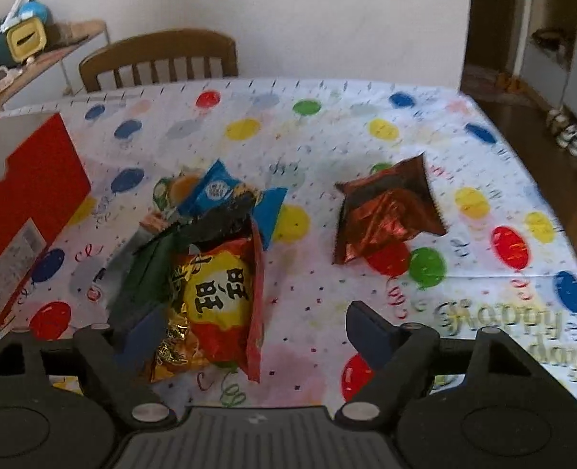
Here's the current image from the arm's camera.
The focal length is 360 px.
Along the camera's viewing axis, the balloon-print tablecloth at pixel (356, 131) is 17 inches out.
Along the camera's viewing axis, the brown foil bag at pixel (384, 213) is 11 inches out.
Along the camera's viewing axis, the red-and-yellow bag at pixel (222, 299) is 8 inches out.
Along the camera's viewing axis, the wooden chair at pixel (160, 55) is 31 inches out.
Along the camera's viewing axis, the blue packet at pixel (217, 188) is 12 inches out.
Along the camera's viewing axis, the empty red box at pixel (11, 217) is 10 inches out.
